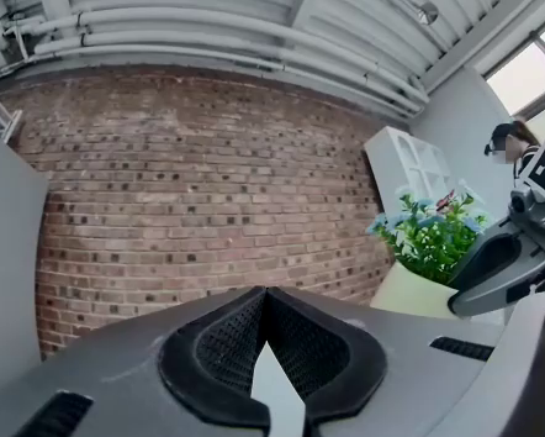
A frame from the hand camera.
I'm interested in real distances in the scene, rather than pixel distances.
Work out how far the spot at pixel (x=343, y=277) is from the spot at pixel (x=295, y=56).

1.556 m

Depth estimate for the spot at pixel (x=222, y=278), please.

0.845 m

Distance from the spot at pixel (x=222, y=278) to the spot at pixel (x=333, y=151)?

1.144 m

Which of the spot at pixel (x=155, y=233) and the spot at pixel (x=333, y=151) is at the front, depth-wise?

The spot at pixel (x=155, y=233)

The spot at pixel (x=295, y=56) is how far from the camera?

1.072 m

Answer this for the image: the spot at pixel (x=343, y=277) closer to the camera than the spot at pixel (x=327, y=133)?

Yes

